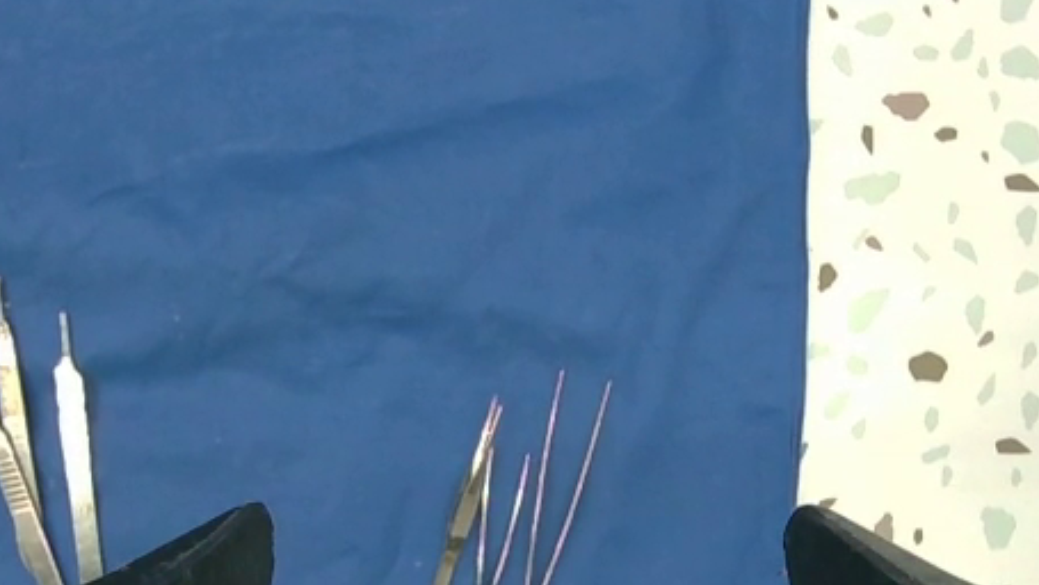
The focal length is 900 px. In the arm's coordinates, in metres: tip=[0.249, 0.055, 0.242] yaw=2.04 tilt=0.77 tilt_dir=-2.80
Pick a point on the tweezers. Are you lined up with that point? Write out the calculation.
Tweezers: pixel (469, 497)
Where the gripper would land if lowered straight down: (468, 400)
Offset right in the picture ≈ 0.000 m
Offset up in the picture ≈ -0.040 m
Picture right, in the arm's axes = (cos(yaw), sin(yaw)) = (cos(2.04), sin(2.04)) = (-0.452, 0.892)
Picture up, in the arm's axes = (-sin(yaw), cos(yaw)) = (-0.892, -0.452)
Move = offset right * picture right + offset up * picture up = 0.000 * (-0.452, 0.892) + (-0.040) * (-0.892, -0.452) = (0.036, 0.018) m
New position = tip + move = (0.249, 0.055) + (0.036, 0.018) = (0.285, 0.073) m
Length of the move = sqrt(0.036^2 + 0.018^2) = 0.040 m
Lined up (within 0.02 m)? 0.040 >= 0.02, so no
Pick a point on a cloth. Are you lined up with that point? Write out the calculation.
Cloth: pixel (359, 145)
Where the gripper would land if lowered straight down: (468, 400)
Offset right in the picture ≈ -0.041 m
Offset up in the picture ≈ 0.100 m
Picture right, in the arm's axes = (cos(yaw), sin(yaw)) = (cos(2.04), sin(2.04)) = (-0.452, 0.892)
Picture up, in the arm's axes = (-sin(yaw), cos(yaw)) = (-0.892, -0.452)
Move = offset right * picture right + offset up * picture up = -0.041 * (-0.452, 0.892) + 0.100 * (-0.892, -0.452) = (-0.071, -0.082) m
New position = tip + move = (0.249, 0.055) + (-0.071, -0.082) = (0.178, -0.027) m
Length of the move = sqrt((-0.071)^2 + (-0.082)^2) = 0.108 m
Lined up (within 0.02 m)? 0.108 >= 0.02, so no
